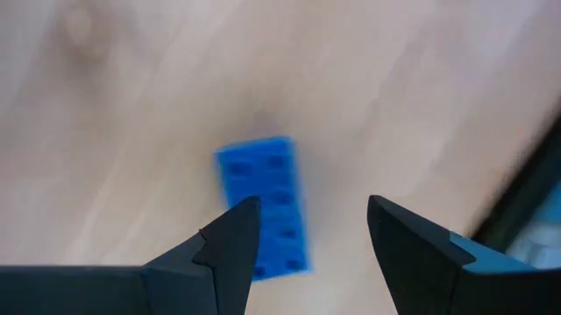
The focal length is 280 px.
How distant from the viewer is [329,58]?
14.3 centimetres

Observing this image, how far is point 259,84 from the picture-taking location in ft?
0.457

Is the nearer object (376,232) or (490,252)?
(490,252)

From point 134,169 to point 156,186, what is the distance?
0.043ft

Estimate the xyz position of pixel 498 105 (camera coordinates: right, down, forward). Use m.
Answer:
(0.130, -0.033, 0.169)

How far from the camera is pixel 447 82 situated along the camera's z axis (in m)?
0.159

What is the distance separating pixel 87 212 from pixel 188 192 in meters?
0.049

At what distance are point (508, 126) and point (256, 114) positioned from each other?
156 mm

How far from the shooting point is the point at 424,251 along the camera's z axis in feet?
0.214

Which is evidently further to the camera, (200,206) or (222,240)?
(200,206)

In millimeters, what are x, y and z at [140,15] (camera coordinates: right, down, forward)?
(-62, -64, 123)

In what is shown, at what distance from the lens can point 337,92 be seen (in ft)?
0.485

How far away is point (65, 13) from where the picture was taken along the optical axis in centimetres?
11.8

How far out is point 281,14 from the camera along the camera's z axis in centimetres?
13.3

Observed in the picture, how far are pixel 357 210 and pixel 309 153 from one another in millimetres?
46

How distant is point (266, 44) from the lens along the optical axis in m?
0.135

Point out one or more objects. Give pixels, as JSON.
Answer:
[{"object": "blue block", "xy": [263, 201]}]

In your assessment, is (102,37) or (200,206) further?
(200,206)
